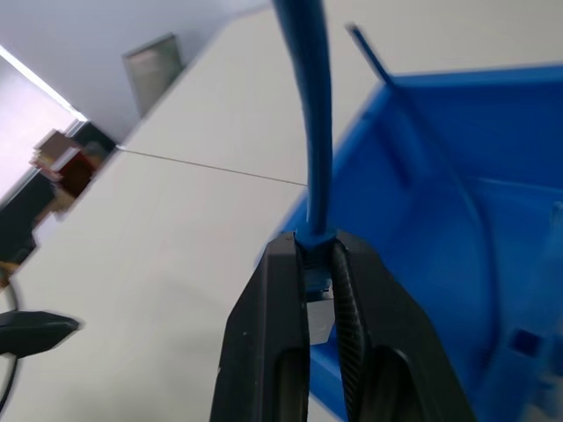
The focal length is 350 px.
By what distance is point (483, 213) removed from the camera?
0.666 feet

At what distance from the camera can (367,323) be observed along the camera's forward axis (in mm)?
62

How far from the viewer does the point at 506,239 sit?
0.188 m

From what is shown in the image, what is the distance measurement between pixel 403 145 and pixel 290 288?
18.1 cm

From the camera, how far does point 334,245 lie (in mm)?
88

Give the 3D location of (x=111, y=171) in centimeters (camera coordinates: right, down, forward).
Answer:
(-32.7, -7.6, 68.1)

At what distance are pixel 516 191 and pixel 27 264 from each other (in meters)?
0.726

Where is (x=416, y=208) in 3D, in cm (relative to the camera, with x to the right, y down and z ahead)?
(9.3, -0.1, 23.3)

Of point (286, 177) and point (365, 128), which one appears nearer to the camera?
point (365, 128)

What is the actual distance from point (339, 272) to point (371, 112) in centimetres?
14.8

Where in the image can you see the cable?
(311,133)

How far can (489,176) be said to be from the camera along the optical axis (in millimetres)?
209

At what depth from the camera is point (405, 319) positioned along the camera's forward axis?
0.064 meters

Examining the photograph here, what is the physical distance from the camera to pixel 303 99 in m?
0.064

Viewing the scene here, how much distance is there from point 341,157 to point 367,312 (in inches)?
5.51

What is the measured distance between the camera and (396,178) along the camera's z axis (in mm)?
227

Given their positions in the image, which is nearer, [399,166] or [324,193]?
[324,193]
